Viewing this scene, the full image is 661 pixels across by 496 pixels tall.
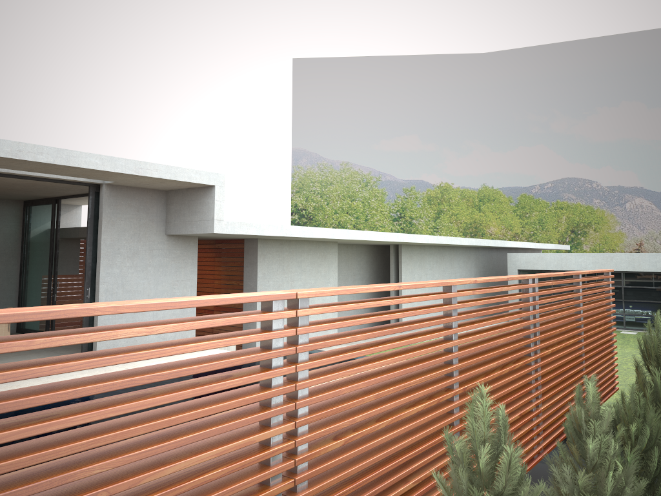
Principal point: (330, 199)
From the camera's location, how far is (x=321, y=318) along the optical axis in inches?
622

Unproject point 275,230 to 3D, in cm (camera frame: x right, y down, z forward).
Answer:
(-119, 65, 1232)

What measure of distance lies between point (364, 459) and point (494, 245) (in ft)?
66.2

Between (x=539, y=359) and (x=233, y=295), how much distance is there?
4212 mm

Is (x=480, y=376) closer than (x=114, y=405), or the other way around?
(x=114, y=405)

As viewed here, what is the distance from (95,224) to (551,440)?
28.4 ft

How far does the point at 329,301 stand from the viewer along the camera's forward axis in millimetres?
16154

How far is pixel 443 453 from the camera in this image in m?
3.84

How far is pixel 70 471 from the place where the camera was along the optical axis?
181 centimetres

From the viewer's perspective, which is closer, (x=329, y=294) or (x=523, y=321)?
(x=329, y=294)

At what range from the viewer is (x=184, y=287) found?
12.2 metres

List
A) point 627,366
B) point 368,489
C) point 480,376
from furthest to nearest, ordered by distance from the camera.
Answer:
1. point 627,366
2. point 480,376
3. point 368,489

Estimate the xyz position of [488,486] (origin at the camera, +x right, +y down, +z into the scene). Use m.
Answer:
(0.70, 1.27, 2.53)

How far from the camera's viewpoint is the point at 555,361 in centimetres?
616

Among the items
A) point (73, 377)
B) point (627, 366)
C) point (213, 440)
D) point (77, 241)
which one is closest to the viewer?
point (213, 440)

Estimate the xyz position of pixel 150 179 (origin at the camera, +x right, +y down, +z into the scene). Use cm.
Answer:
(-320, -37, 1016)

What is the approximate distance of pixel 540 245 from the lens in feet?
88.7

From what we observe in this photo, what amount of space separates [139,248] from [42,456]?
10007 millimetres

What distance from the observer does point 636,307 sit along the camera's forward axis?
20.5 metres

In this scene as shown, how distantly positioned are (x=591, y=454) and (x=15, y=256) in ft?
45.8

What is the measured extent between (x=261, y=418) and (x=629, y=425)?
4267mm

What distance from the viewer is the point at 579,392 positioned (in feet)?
13.2

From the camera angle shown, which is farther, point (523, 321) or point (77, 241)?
point (77, 241)
